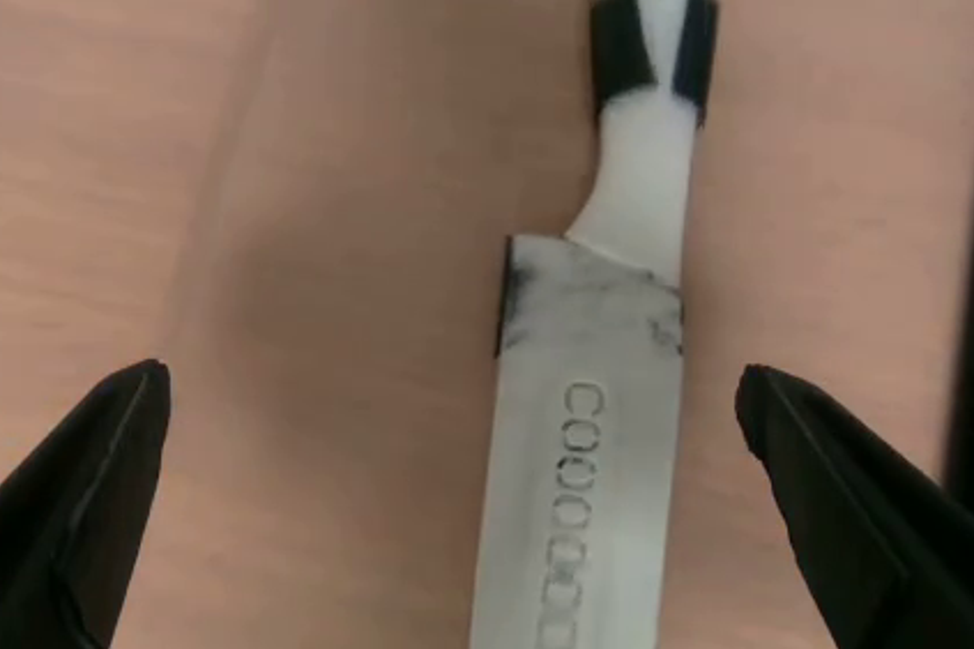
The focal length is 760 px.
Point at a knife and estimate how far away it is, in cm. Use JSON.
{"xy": [574, 532], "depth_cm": 18.3}
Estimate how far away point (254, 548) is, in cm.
19.6
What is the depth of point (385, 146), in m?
0.219
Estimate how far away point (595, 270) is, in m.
0.194
